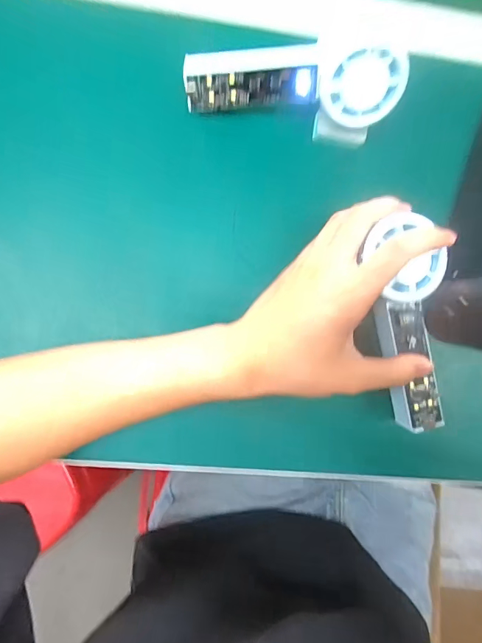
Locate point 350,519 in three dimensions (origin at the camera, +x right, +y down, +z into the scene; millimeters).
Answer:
(126, 228, 482)

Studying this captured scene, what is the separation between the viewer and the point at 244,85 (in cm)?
29.7

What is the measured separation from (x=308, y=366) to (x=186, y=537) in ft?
0.920

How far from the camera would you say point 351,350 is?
275 millimetres

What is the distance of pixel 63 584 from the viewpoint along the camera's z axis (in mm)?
1019

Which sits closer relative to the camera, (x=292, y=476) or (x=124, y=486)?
(x=292, y=476)

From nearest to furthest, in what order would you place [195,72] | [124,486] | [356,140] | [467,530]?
[195,72], [356,140], [467,530], [124,486]

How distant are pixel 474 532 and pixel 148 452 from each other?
98.8cm

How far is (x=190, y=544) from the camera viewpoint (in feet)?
1.423

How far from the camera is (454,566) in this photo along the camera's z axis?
1001 millimetres

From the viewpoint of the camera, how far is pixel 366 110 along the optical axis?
297mm

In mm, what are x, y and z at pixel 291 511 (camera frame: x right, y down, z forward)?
(57, 213, 469)

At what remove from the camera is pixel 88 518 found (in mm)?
1109

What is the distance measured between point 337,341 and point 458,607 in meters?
1.010

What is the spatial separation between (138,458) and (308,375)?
14.1cm

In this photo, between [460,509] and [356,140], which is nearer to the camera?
[356,140]

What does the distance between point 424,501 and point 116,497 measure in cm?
84.7

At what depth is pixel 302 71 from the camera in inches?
11.33

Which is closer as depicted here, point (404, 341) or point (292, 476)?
point (404, 341)

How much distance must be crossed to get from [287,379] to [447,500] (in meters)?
0.988

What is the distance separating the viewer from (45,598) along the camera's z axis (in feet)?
3.249

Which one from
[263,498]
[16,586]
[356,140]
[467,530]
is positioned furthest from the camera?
[467,530]

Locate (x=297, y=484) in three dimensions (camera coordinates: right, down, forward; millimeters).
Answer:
(67, 193, 496)
